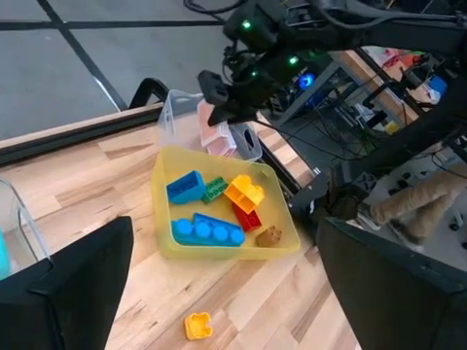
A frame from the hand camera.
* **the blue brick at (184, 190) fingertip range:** 0.435 m
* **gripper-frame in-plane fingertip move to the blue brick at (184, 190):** 0.039 m to the left and 0.149 m down
